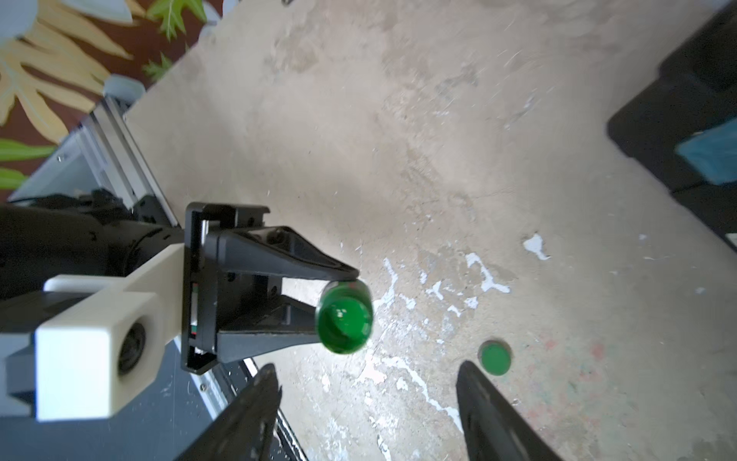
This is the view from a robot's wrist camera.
**Question:** Tool tip moves 6.9cm along its heading. Still short of the green lid at column 495, row 354 afterwards? Return a boolean.
**Answer:** true

**Question:** The paint jar at column 344, row 314, left of the hand or right of it?
**Answer:** left

**Question:** How should I move, left or right, to get my gripper in line with the green lid at column 495, row 354?
**Answer:** right

**Question:** Tell me whether the jaws would still fall short of the paint jar at column 344, row 314 once pushed 2cm along their axis. Return a boolean.
**Answer:** true

